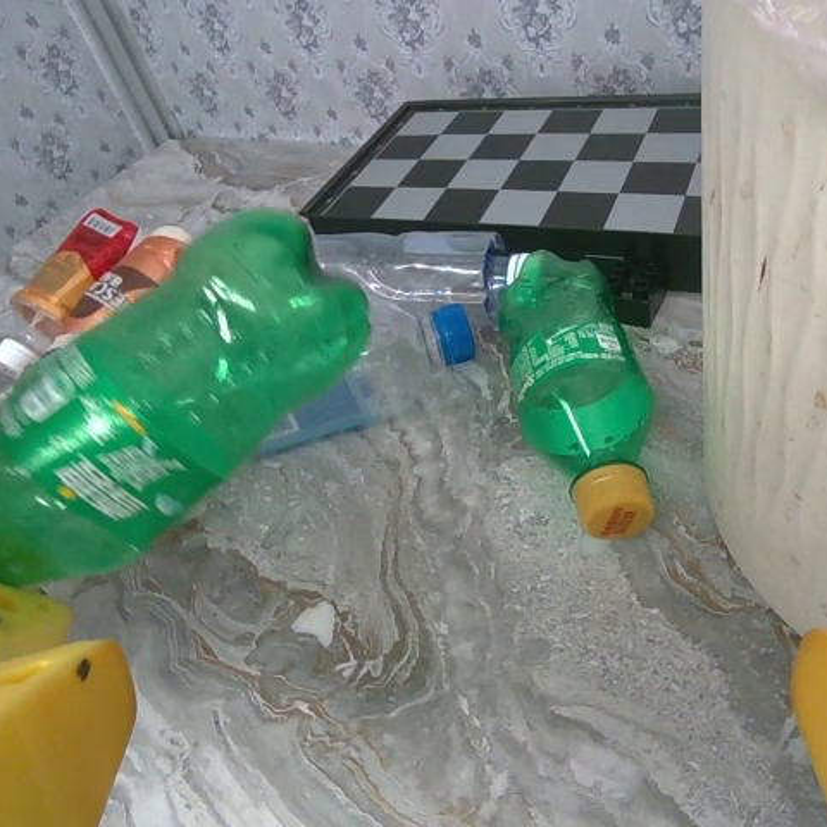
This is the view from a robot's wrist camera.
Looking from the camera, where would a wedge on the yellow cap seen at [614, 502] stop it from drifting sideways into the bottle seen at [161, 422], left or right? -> left
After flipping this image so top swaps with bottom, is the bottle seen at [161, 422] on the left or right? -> left
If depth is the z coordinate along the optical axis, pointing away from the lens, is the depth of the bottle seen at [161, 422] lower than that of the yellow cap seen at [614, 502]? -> yes
